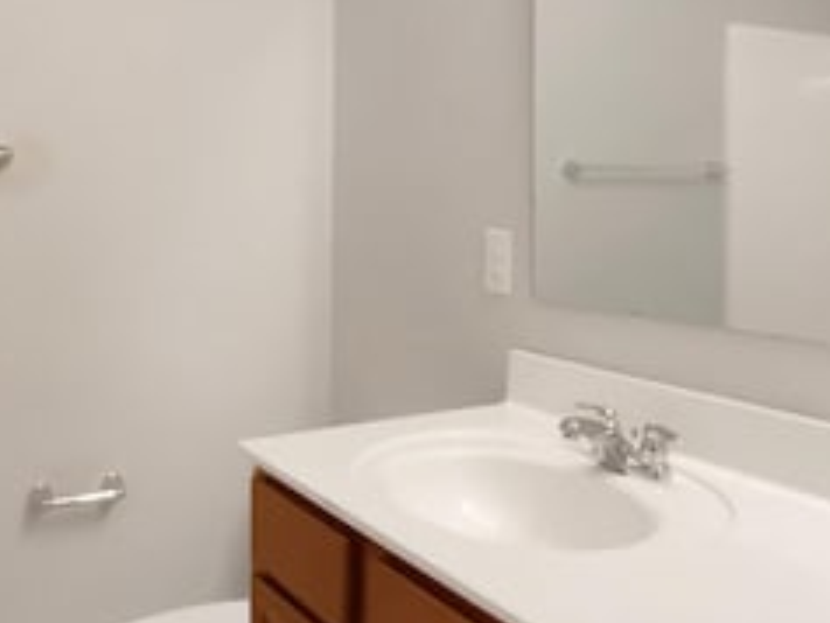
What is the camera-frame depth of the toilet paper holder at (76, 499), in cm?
208.0
